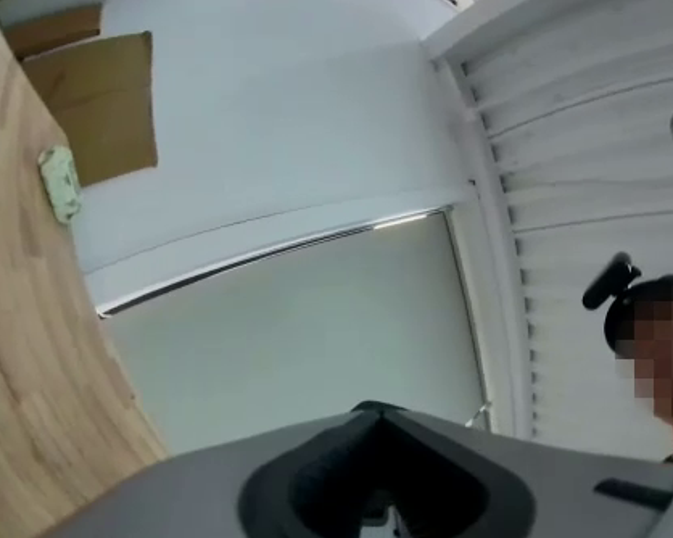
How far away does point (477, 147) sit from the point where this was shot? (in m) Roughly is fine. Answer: The distance between the lens and point (477, 147) is 1.32 meters.
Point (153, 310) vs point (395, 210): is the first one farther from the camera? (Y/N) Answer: N
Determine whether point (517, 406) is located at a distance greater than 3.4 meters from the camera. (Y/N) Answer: N
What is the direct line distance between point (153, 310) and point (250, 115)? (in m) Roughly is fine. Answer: The actual distance between point (153, 310) and point (250, 115) is close to 0.76 meters.
